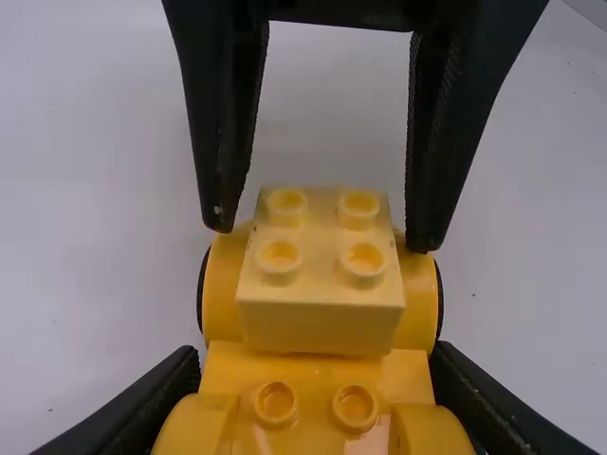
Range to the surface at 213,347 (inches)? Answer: Close to 3.5 inches.
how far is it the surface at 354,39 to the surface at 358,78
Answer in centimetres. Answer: Close to 5.7 centimetres.
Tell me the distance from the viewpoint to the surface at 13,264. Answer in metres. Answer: It's 0.121 metres away.
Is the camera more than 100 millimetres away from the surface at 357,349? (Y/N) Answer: N.
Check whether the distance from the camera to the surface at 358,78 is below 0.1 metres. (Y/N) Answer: N.
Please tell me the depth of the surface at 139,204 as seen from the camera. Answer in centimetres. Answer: I'd estimate 14.3 centimetres.
